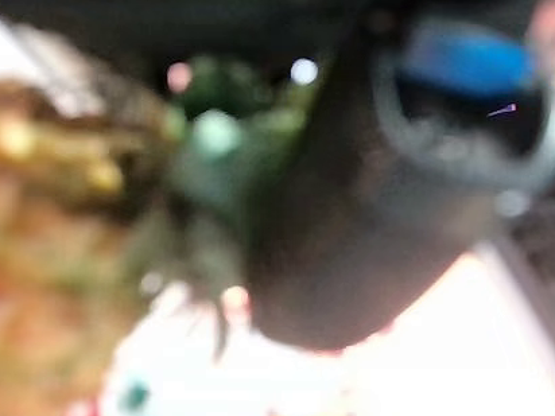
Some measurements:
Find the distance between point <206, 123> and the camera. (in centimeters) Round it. 6 cm.
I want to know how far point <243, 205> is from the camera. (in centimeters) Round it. 6 cm.
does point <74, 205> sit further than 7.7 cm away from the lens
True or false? False.
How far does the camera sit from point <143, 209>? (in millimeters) 66 mm.
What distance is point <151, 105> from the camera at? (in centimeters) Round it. 7 cm.
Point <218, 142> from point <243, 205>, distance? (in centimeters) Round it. 1 cm.
